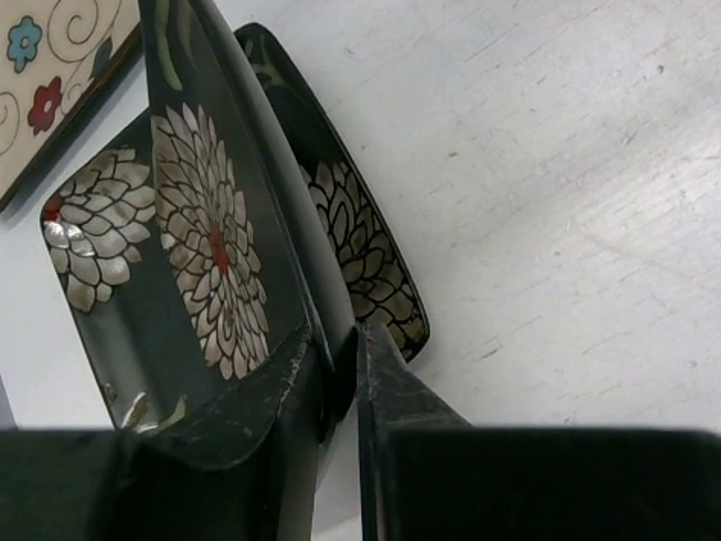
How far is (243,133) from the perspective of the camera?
0.523 feet

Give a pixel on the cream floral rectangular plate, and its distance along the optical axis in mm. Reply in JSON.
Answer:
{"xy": [2, 40], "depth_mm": 416}

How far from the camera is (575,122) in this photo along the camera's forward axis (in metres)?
0.263

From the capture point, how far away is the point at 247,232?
0.577 ft

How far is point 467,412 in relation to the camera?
0.276 m

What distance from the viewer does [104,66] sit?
1.186 ft

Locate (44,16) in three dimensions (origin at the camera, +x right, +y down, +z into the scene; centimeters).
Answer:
(-21.3, -17.2, 39.9)

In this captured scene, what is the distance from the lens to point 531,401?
0.265m

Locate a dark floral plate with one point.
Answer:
(200, 223)

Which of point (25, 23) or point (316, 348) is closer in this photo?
point (316, 348)

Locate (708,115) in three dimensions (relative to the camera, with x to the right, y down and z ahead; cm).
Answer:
(14.2, -6.4, 24.1)

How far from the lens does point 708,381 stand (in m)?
0.236

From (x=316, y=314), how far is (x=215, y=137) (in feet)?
0.226

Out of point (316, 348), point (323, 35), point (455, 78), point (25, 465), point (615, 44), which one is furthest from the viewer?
point (323, 35)

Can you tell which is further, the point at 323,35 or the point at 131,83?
the point at 131,83

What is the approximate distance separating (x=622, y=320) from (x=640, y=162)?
67mm

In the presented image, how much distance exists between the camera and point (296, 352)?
118 mm

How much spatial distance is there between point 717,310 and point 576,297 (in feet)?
0.176

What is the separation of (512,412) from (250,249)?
153 millimetres
